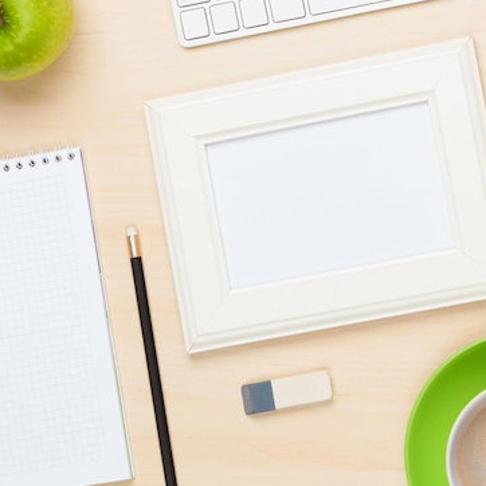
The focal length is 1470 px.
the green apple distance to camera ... 87.4 centimetres
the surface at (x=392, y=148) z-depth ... 91.0 centimetres
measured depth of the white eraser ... 91.5 centimetres
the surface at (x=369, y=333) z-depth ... 91.7 centimetres
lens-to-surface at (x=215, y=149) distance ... 91.6 centimetres
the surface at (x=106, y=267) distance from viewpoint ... 92.7 centimetres
